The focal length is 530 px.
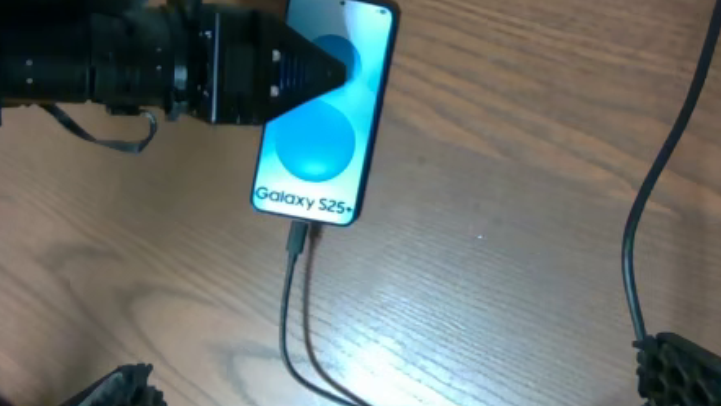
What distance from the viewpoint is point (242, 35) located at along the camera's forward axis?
11.56 inches

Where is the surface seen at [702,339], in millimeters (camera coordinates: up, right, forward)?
(-81, 203, 305)

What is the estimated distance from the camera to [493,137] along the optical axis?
1.141ft

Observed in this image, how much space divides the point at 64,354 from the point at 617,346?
1.531ft

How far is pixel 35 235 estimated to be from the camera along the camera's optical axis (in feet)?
1.653

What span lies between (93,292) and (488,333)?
0.347 metres

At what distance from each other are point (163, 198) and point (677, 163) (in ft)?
1.248

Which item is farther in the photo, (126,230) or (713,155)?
(126,230)

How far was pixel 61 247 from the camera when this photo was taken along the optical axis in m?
0.492

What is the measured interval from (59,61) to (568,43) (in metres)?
0.289

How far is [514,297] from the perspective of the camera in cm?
34.4

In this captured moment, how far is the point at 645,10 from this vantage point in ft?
1.028

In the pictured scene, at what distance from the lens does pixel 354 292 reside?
386 mm

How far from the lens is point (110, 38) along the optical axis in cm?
27.4

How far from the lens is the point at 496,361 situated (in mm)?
350

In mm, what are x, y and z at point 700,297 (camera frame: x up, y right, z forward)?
(-56, 201, 305)

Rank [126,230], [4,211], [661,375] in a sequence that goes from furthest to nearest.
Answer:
[4,211]
[126,230]
[661,375]

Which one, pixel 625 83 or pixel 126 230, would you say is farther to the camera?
pixel 126 230

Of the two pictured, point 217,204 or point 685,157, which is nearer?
point 685,157

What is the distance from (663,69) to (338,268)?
249 millimetres

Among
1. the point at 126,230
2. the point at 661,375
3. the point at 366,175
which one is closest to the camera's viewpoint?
the point at 661,375

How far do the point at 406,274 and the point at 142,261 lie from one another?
23.4cm

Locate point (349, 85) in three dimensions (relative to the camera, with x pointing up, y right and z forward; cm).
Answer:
(8.1, -0.7, 36.7)
